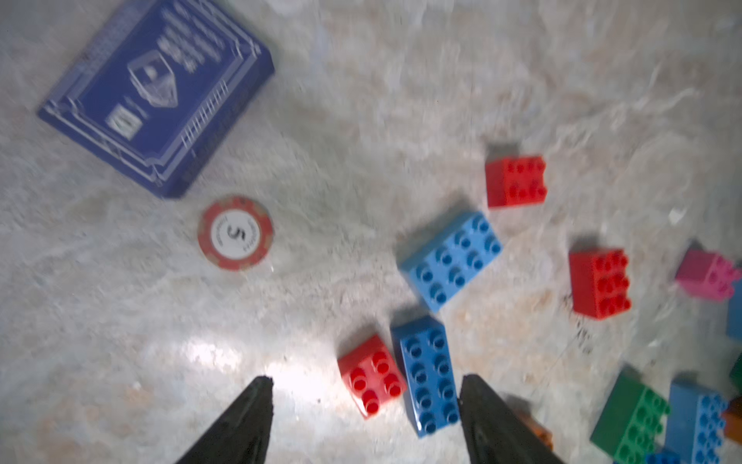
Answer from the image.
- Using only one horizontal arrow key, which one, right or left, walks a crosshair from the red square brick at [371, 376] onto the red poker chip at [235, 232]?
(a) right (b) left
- (b)
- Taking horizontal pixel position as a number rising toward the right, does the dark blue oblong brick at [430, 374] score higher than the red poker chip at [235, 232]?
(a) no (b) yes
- (b)
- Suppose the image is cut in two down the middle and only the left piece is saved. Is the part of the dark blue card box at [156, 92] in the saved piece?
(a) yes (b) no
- (a)
